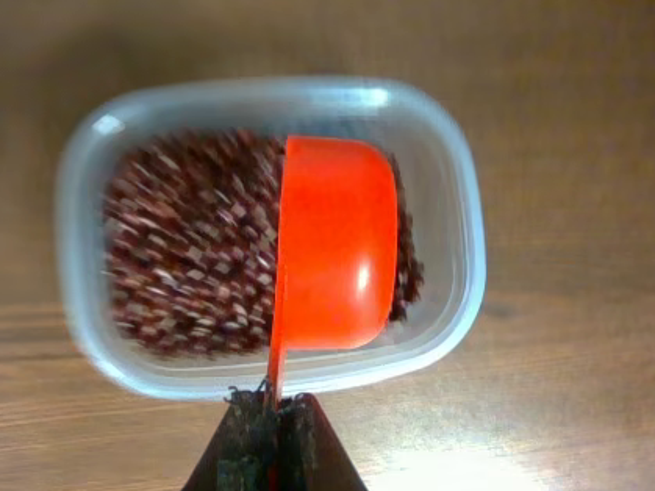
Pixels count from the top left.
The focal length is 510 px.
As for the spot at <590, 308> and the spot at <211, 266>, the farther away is the spot at <590, 308>.
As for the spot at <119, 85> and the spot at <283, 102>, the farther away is the spot at <119, 85>.
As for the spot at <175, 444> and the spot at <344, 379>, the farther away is the spot at <175, 444>.
